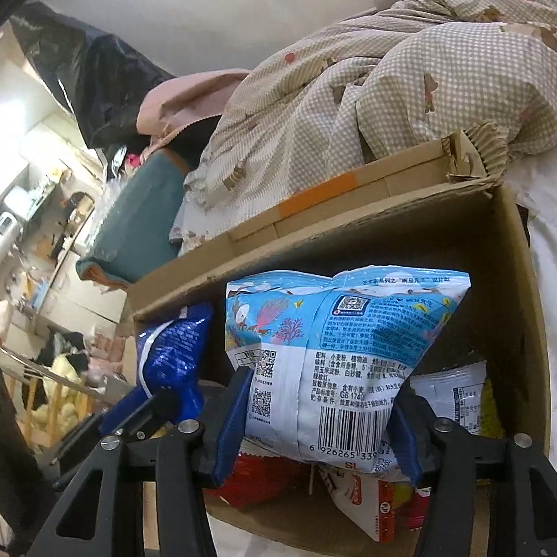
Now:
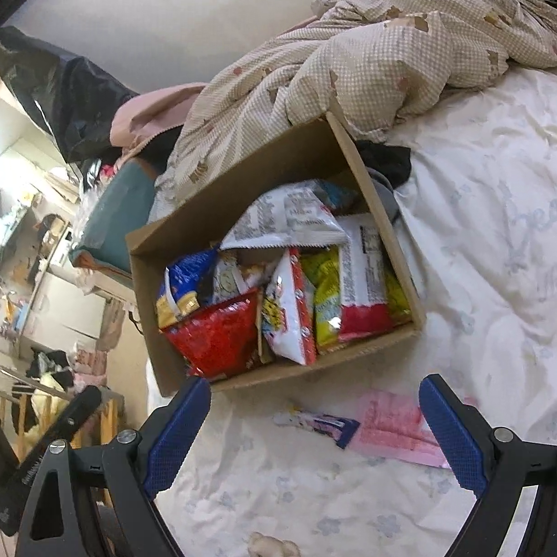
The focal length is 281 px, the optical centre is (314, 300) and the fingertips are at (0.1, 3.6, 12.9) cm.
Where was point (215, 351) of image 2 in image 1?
[242, 480]
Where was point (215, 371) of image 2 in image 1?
[240, 500]
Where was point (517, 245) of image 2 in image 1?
out of view
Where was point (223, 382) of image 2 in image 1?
[249, 512]
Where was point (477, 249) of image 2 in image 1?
out of view
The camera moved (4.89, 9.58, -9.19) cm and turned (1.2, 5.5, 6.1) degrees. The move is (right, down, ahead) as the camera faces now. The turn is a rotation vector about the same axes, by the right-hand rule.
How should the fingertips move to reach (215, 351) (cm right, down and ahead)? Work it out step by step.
Match in image 1: (242, 480)
Lens distortion: too large to triangulate
Depth ≈ 25.1 cm
Right of the camera ≈ -9.4 cm
Down from the camera ≈ 4.8 cm
From the fingertips = (right, down, depth) - fingertips = (-9.4, 4.8, 25.1) - (0.1, 3.6, 12.9) = (-9.5, 1.2, 12.2) cm
Between the fingers? no
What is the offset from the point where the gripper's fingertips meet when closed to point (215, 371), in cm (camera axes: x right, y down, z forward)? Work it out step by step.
Match in image 1: (240, 500)
Lens distortion: too large to triangulate
Depth ≈ 25.5 cm
Right of the camera ≈ -9.7 cm
Down from the camera ≈ 6.8 cm
From the fingertips = (right, down, depth) - fingertips = (-9.7, 6.8, 25.5) - (0.1, 3.6, 12.9) = (-9.8, 3.2, 12.6) cm
Between the fingers? no
